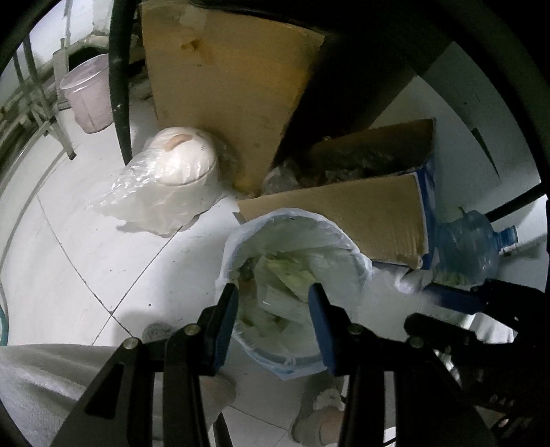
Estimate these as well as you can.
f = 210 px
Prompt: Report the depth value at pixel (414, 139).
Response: 35.3 centimeters

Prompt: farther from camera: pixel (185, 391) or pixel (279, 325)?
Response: pixel (279, 325)

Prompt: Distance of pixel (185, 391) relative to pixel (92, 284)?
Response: 59.4 centimeters

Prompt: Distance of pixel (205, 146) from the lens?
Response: 40.5 centimeters

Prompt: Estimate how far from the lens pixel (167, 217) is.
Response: 42.6 centimeters

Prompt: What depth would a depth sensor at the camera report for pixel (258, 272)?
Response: 38.8 centimeters

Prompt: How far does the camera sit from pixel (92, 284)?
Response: 41.0 centimeters

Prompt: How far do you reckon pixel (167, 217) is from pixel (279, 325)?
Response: 32.6 centimeters

